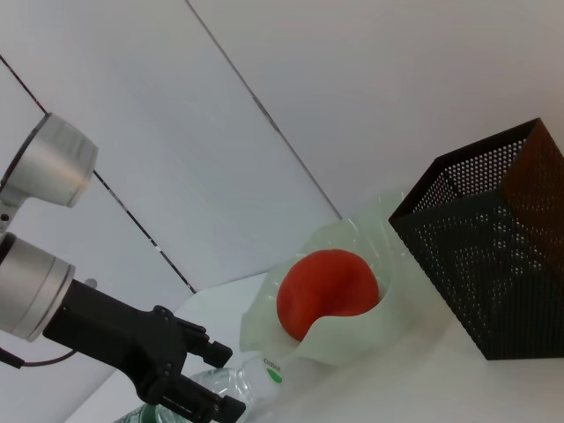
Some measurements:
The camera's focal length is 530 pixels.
Of the pen holder at [485, 256] and the point at [170, 174], which is a longer way from the camera?
[1] the point at [170, 174]
[2] the pen holder at [485, 256]
Answer: [1] the point at [170, 174]
Need the closer of the point at [285, 337] and the point at [534, 258] to the camera.
[1] the point at [285, 337]
[2] the point at [534, 258]
Answer: [2] the point at [534, 258]
Is the point at [149, 131] nearer the camera than the point at [286, 115], or is it the reverse?
[1] the point at [286, 115]
[2] the point at [149, 131]
Answer: [1] the point at [286, 115]
